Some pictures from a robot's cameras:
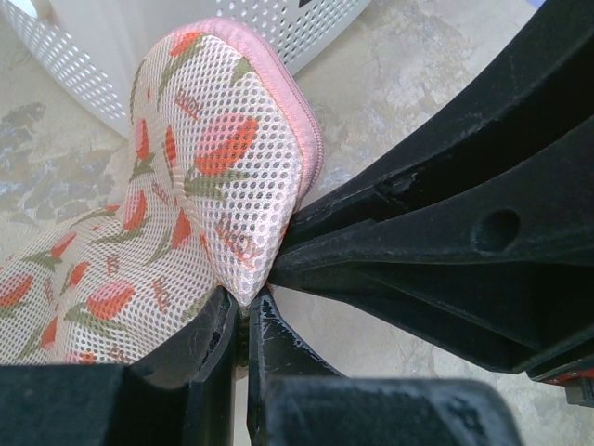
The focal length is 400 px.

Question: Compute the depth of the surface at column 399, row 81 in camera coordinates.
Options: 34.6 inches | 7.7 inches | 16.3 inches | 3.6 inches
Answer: 16.3 inches

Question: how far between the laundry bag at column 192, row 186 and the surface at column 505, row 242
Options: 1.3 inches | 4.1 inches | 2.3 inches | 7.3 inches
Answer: 4.1 inches

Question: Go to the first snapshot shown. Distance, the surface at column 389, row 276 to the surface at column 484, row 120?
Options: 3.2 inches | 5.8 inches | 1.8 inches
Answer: 1.8 inches

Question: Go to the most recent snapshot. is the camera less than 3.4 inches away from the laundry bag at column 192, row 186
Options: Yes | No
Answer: No

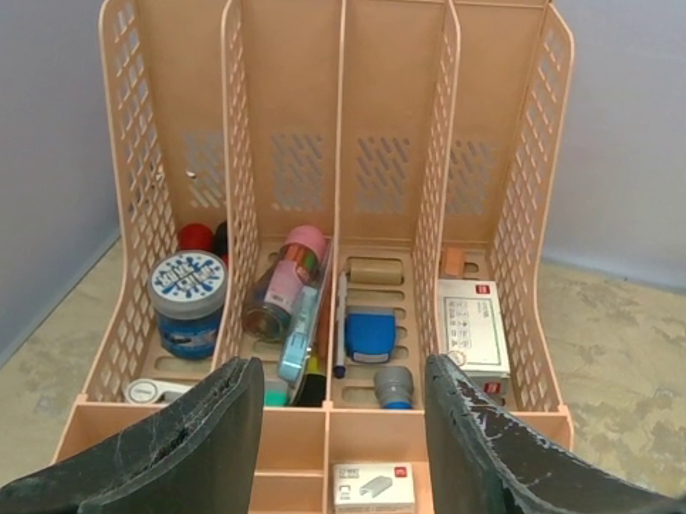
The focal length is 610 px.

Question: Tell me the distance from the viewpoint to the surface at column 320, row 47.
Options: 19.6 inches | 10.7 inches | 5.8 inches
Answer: 19.6 inches

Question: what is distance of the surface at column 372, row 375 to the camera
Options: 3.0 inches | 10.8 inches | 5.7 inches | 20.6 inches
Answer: 20.6 inches

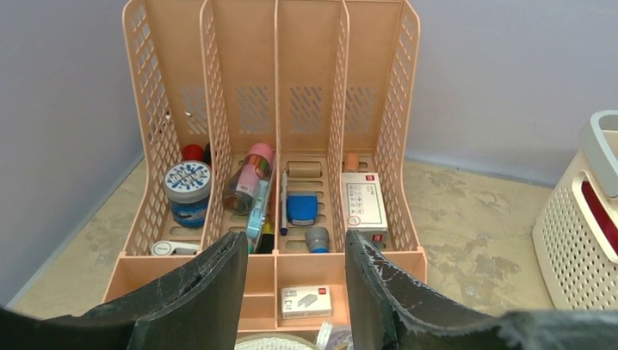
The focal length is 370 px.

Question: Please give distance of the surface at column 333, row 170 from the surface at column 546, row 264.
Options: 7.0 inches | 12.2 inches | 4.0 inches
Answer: 12.2 inches

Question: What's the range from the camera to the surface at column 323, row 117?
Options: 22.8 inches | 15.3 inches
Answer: 22.8 inches

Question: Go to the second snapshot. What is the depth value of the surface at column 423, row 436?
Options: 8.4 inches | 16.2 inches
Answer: 16.2 inches

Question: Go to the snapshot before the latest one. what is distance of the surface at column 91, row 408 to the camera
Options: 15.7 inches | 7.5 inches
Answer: 15.7 inches

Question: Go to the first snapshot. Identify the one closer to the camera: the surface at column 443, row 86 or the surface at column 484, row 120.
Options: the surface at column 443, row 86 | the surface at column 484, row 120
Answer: the surface at column 484, row 120

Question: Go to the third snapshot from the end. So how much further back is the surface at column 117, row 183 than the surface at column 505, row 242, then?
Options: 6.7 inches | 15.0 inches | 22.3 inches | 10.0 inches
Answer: 10.0 inches

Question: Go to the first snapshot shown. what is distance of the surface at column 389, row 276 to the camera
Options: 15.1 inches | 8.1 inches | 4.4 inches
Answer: 4.4 inches

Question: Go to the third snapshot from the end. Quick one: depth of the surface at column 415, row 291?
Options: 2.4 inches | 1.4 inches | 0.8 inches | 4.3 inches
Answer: 4.3 inches

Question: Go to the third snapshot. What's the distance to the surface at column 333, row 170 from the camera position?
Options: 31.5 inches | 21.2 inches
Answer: 21.2 inches

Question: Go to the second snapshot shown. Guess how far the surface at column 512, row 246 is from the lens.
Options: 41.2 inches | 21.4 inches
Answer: 21.4 inches

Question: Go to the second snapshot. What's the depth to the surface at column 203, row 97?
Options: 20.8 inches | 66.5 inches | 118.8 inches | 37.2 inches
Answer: 20.8 inches

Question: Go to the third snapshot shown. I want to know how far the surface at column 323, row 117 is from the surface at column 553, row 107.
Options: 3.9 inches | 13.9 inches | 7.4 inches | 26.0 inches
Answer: 13.9 inches

